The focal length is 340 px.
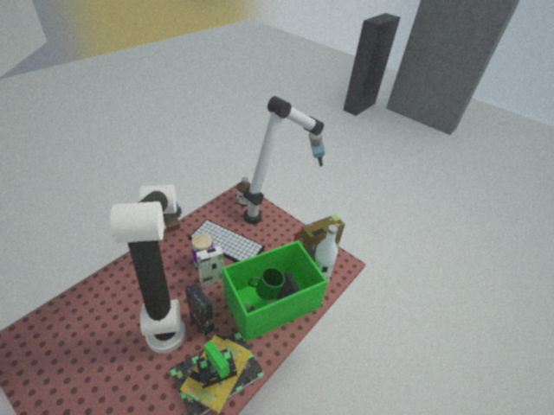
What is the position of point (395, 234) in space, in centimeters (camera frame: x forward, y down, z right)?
(271.8, 21.5, 93.2)

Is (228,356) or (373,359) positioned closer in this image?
(228,356)

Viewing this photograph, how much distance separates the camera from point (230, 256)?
1.401 metres

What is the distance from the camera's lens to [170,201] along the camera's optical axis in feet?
3.705

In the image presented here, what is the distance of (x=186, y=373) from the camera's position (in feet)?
3.462

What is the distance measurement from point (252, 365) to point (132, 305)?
481mm

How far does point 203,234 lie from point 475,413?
1.731 meters

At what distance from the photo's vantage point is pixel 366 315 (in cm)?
218.9

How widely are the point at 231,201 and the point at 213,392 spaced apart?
868mm

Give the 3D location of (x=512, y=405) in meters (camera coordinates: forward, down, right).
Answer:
(1.862, 1.073, 1.275)

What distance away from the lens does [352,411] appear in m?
1.784

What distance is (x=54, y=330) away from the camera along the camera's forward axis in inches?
44.97

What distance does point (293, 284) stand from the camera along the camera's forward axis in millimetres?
1179

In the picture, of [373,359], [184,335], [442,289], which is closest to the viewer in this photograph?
[184,335]

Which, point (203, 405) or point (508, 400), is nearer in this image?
point (203, 405)

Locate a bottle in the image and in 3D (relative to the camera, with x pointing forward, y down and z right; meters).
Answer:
(326, 252), at (1.208, 0.159, 0.174)

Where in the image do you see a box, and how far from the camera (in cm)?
(210,266), 123.5 cm

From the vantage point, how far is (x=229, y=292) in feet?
3.849

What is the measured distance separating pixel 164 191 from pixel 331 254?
0.608 metres
